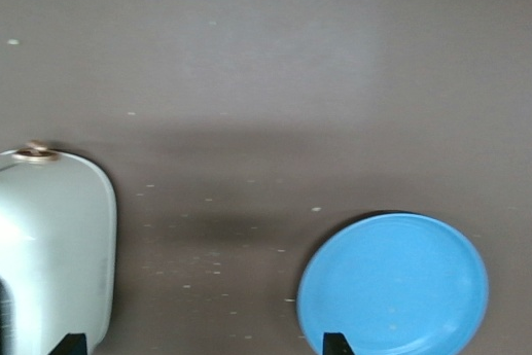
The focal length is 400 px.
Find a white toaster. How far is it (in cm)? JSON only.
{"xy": [19, 237], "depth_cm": 27.2}
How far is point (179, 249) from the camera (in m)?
0.442
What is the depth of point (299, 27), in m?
0.381
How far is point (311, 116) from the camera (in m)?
0.402
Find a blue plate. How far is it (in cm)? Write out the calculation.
Location: (396, 283)
Edges: (312, 258), (475, 329)
Size in the image = √((475 - 312)² + (329 - 258)²) = 178 px
Physical size ≈ 20.0 cm
Distance from the camera = focal length · physical size / size in the image = 400 · 20.0 / 178 = 44.9 cm
